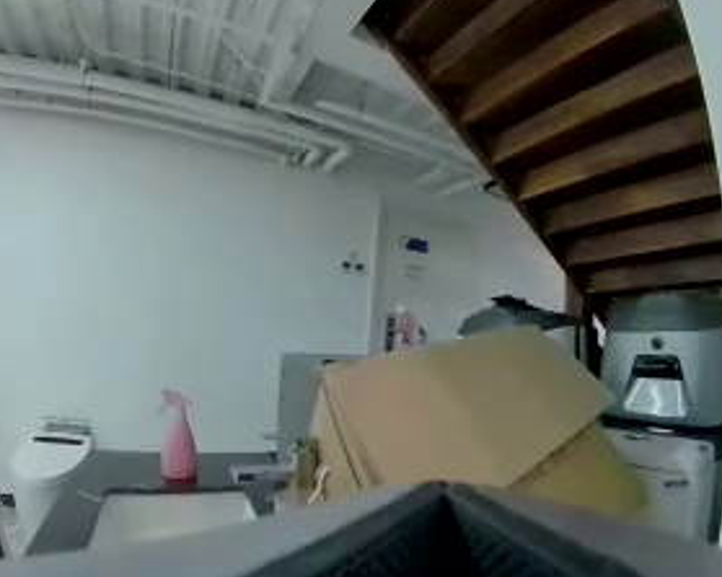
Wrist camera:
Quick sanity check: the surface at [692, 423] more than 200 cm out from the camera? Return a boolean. false
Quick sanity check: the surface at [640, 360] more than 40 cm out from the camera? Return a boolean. true
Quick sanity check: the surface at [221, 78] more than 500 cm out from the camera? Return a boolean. false
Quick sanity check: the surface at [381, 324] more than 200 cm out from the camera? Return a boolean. true
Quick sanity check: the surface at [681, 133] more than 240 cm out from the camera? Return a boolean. false
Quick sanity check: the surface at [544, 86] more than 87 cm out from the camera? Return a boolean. true
